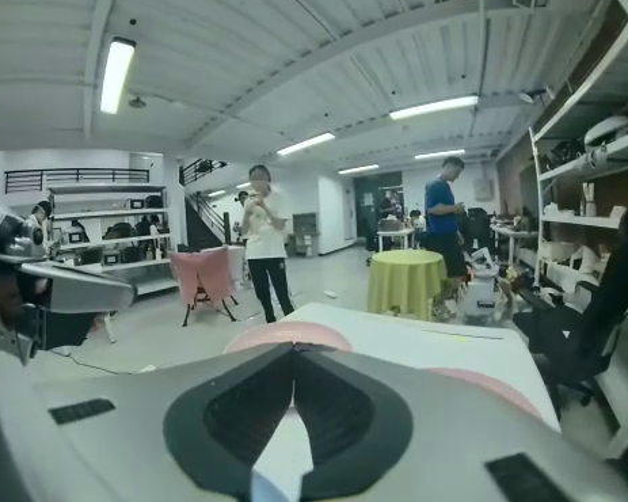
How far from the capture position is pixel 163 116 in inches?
93.53

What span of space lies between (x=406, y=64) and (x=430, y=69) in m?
0.373

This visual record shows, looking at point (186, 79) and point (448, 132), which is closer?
point (186, 79)

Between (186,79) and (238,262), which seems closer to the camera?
(186,79)

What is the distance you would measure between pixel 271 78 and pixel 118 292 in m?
2.891

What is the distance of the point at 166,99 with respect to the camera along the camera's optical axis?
69.69 inches

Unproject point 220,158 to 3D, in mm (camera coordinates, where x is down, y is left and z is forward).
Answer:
(-2156, 2137, 4147)

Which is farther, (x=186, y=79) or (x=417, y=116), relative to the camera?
(x=417, y=116)

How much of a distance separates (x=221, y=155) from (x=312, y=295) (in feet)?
12.289

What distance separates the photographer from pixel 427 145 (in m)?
4.612

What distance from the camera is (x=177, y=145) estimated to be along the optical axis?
3.291 metres

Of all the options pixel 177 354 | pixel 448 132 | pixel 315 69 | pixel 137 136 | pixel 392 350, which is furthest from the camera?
pixel 448 132

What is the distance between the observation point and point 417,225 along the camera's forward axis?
5088 mm

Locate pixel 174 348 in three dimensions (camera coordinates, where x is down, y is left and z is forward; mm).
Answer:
(953, 1311, 1598)

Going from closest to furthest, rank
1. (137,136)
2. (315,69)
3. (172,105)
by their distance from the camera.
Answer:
(315,69)
(172,105)
(137,136)

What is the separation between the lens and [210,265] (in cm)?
193.4

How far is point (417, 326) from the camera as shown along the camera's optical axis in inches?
19.57

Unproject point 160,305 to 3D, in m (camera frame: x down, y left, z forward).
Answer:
(0.858, 2.272, 2.530)

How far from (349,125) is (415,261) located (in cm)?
338.6

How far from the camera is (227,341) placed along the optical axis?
1790 mm

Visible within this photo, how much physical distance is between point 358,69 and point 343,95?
24.57 inches

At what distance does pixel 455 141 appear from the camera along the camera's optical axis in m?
4.222

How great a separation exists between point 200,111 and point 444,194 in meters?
3.549
